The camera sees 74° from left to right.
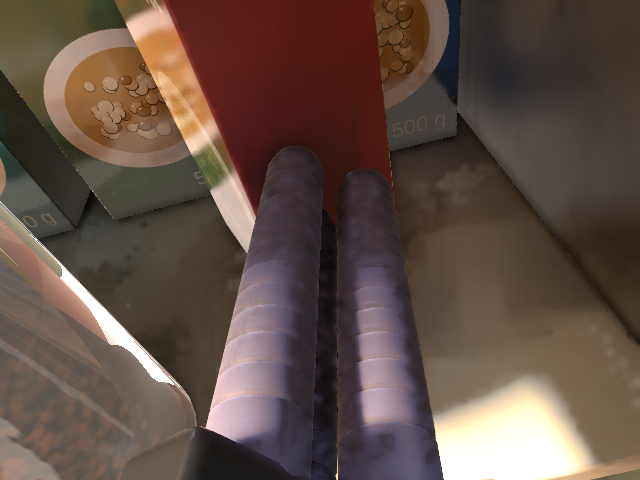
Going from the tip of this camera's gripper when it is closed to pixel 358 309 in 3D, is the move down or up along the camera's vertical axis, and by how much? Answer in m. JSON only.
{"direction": "down", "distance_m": 0.032}

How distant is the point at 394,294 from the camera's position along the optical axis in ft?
0.29

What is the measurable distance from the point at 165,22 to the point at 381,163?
0.274ft

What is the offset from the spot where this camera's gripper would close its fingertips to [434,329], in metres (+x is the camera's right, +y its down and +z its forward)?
(0.050, 0.058, 0.052)

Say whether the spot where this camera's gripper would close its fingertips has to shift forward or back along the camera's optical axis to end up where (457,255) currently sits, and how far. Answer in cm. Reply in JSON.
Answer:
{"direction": "forward", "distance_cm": 7.8}

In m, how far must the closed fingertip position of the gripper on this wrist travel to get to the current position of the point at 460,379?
0.10

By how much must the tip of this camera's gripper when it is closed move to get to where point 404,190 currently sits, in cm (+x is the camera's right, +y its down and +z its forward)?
(5.0, -1.3, 12.0)

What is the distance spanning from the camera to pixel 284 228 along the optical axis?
9.4 centimetres

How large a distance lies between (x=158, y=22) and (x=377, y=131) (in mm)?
74

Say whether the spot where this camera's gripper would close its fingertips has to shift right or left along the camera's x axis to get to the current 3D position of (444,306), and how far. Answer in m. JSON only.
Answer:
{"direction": "right", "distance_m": 0.057}

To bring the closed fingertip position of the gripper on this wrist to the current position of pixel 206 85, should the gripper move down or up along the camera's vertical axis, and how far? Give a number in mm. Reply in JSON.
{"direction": "up", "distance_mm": 22}

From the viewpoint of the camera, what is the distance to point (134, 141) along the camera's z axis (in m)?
0.26

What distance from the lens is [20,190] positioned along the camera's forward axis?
273 mm

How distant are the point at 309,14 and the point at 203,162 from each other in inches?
4.09

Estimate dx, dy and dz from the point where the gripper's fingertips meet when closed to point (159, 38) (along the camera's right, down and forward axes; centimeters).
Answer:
(-4.9, -4.2, -1.5)

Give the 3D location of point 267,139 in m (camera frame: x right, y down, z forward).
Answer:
(-0.016, -0.030, 0.126)

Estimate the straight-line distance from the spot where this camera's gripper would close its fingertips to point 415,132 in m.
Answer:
0.16

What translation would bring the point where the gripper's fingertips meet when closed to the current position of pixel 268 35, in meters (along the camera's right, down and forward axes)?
(-0.015, -0.035, -0.031)

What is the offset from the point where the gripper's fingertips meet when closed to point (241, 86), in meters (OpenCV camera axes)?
(-0.022, -0.023, -0.027)

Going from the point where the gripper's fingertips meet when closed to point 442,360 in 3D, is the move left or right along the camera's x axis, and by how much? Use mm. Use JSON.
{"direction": "right", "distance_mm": 51}
